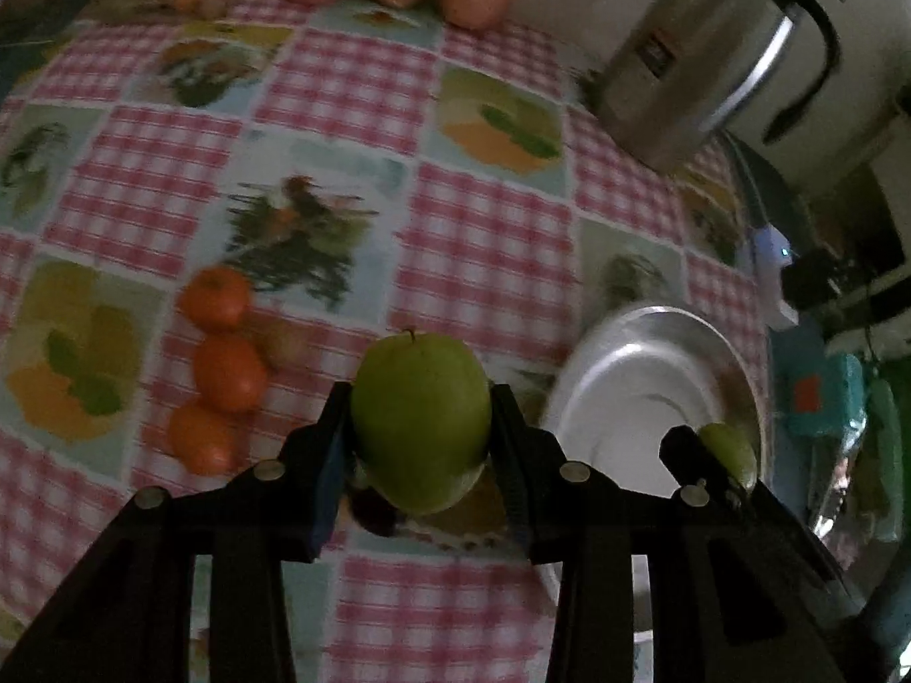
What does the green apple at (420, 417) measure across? Somewhere near 1.3 in.
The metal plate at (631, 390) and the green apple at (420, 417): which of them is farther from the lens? That would be the metal plate.
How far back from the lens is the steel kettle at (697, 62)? Roughly 9.4 in.
